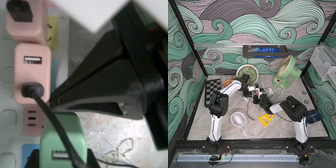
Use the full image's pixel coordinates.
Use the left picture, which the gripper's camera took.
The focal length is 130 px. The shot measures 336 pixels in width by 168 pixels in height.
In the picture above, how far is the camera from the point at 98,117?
0.586ft

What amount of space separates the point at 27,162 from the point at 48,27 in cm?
11.5

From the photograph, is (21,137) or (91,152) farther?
(21,137)

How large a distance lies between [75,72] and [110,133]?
11.2 cm

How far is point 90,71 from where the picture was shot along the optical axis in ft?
0.305

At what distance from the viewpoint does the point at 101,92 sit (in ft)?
0.280

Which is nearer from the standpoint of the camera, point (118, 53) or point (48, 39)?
point (118, 53)

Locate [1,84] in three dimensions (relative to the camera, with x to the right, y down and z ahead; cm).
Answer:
(-9.0, 0.1, 13.2)

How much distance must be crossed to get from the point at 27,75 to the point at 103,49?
57 millimetres

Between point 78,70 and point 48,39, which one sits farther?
point 48,39

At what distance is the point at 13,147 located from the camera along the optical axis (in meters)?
0.134

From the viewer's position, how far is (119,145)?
18.5 centimetres

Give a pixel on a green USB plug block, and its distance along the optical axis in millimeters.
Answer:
(51, 140), 62 millimeters

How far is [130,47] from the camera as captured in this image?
81mm

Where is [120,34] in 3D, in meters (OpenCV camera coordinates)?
(0.021, -0.028, 0.086)

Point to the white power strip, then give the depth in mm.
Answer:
(1,102), 134 mm

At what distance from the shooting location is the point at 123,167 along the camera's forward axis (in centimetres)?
18.7

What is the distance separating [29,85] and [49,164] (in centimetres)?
5.0

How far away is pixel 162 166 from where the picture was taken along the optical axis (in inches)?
7.79
